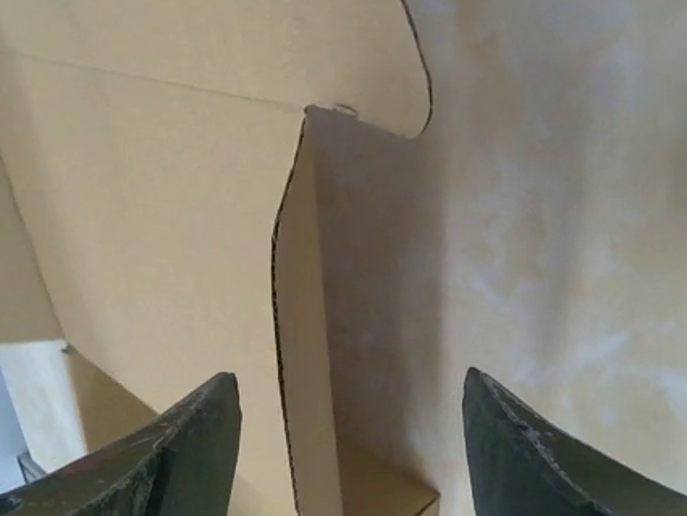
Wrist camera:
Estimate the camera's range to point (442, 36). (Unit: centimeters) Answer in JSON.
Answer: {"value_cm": 22.1}
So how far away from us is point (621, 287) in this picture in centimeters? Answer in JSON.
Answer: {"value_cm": 20.0}
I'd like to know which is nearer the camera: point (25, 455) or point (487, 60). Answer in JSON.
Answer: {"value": "point (487, 60)"}
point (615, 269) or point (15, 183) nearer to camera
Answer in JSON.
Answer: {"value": "point (615, 269)"}
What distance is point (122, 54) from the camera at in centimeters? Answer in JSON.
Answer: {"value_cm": 22.4}
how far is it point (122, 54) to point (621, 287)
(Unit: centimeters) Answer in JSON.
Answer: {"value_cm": 18.5}
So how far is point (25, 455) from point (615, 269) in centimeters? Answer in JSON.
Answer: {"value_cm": 90.5}
